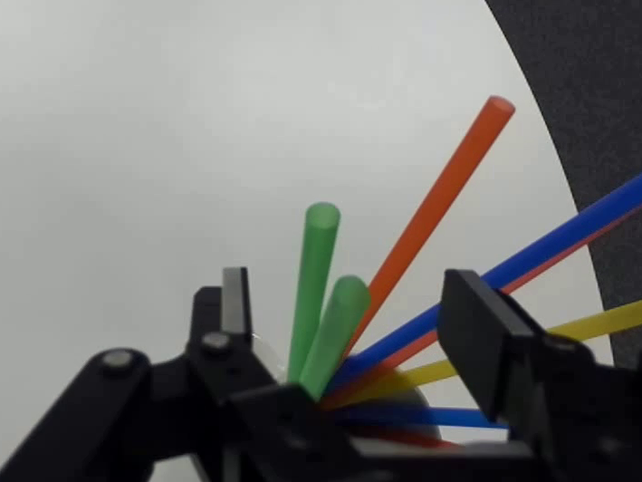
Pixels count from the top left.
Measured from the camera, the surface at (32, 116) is 33.1 centimetres away.
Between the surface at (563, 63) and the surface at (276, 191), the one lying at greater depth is the surface at (563, 63).
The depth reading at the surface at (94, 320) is 32.3 centimetres.
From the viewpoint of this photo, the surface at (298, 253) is 40.4 centimetres away.
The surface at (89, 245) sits 33.2 centimetres from the camera.
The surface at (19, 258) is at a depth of 30.9 centimetres.
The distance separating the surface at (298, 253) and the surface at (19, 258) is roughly 17.2 centimetres.
